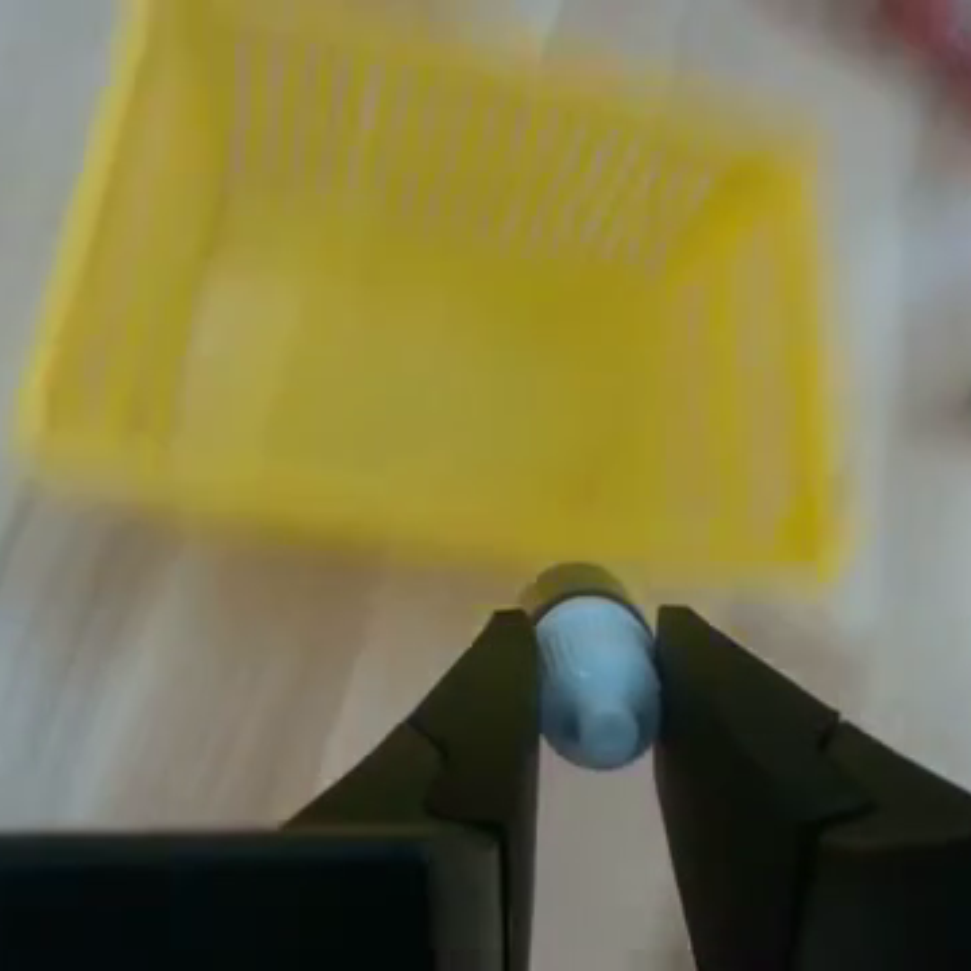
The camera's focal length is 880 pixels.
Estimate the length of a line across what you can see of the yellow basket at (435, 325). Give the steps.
True span ≈ 15.6 cm
Edges: (68, 223), (826, 391)
Apparent span = √((826 - 68)² + (391 - 223)²) = 776 px
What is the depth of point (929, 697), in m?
0.249
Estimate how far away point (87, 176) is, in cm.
16.6
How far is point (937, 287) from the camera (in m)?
0.309
